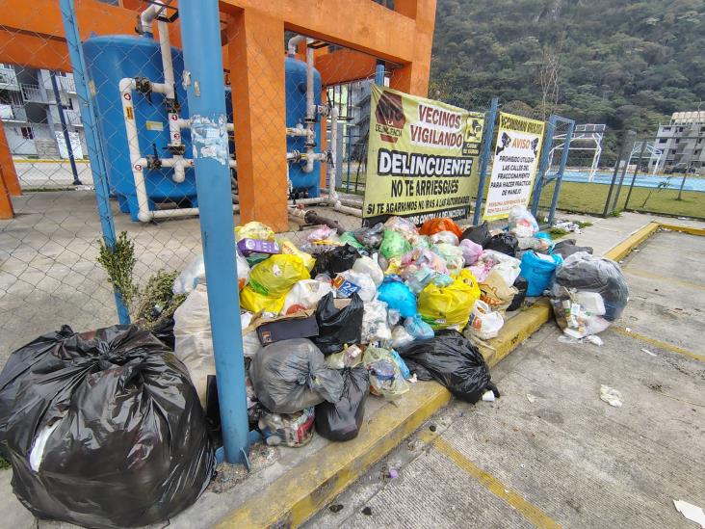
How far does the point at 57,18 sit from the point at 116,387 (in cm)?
735

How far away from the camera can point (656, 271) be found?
5570mm

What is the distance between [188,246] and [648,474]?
4633 millimetres

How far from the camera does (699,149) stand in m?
47.3

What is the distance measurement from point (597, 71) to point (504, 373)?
85669 mm

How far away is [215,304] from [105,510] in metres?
0.82

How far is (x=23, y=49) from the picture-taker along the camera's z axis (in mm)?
6715

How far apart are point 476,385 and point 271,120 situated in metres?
3.96

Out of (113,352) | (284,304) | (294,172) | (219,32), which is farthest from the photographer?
(294,172)

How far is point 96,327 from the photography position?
8.43ft

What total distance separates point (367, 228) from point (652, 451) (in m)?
2.74

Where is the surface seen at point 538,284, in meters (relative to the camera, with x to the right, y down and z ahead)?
(2.02, 0.22, 3.82)

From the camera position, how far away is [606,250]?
19.4 feet

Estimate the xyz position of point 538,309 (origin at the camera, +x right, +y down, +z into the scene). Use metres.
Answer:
(1.94, 0.47, 3.68)

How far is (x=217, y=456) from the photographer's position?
1.68 meters

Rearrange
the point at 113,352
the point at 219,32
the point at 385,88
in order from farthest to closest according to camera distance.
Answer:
the point at 385,88
the point at 113,352
the point at 219,32

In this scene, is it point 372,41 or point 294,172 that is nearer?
point 372,41

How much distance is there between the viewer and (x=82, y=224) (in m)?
5.49

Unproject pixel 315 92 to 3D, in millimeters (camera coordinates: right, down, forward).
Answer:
(-696, -3234, 6625)

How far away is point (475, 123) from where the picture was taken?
192 inches

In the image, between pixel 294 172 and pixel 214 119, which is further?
pixel 294 172

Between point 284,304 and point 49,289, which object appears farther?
point 49,289

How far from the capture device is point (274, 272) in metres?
2.24
